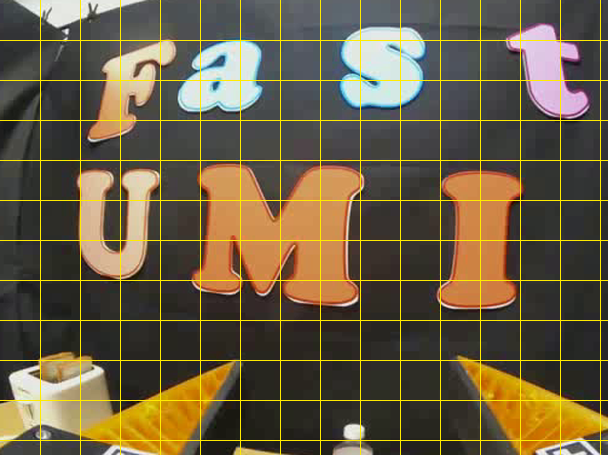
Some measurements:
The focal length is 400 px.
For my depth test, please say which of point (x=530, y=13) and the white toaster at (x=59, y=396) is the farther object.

Point (x=530, y=13).

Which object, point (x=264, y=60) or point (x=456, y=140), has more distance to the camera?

Point (x=264, y=60).

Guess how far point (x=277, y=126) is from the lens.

31.2 inches.

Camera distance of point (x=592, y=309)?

23.1 inches.

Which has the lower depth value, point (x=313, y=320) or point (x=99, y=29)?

Point (x=313, y=320).

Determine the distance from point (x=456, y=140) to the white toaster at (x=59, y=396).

35.8 inches.

